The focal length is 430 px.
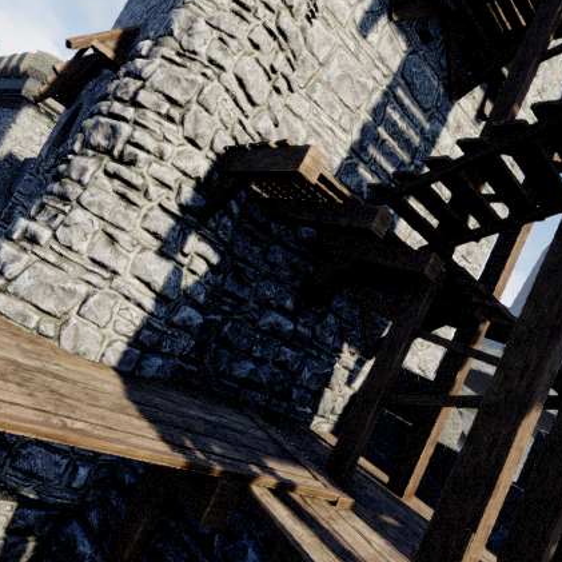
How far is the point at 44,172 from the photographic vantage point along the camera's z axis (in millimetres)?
8049

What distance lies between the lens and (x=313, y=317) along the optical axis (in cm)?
839

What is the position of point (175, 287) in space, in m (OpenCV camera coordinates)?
(-1.54, 0.09, 6.09)

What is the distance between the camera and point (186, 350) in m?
6.69

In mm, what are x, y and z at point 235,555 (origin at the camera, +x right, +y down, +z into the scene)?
(-472, 2740, 4370)

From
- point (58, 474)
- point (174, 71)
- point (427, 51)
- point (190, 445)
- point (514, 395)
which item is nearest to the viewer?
point (514, 395)

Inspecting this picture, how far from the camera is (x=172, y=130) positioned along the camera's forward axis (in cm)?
573

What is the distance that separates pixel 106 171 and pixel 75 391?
299 centimetres

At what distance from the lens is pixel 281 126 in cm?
729

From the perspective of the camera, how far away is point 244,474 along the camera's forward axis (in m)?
4.28

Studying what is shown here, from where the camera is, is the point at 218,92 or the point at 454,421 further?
the point at 454,421

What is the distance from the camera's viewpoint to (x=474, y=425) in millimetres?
3733

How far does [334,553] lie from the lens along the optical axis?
396 centimetres

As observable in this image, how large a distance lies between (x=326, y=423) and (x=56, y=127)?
37.8 ft

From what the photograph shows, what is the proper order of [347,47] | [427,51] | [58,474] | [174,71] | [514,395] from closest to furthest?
[514,395], [58,474], [174,71], [347,47], [427,51]

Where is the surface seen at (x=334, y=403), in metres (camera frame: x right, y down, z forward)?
(1.11, 2.62, 9.41)

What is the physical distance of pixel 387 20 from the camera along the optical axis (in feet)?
26.9

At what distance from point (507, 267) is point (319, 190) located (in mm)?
3834

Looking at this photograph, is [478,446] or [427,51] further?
[427,51]

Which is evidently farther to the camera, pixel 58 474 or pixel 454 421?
pixel 454 421

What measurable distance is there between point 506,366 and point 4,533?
238 inches

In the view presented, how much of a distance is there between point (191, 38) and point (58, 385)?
5059 millimetres

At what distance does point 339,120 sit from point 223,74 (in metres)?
2.78
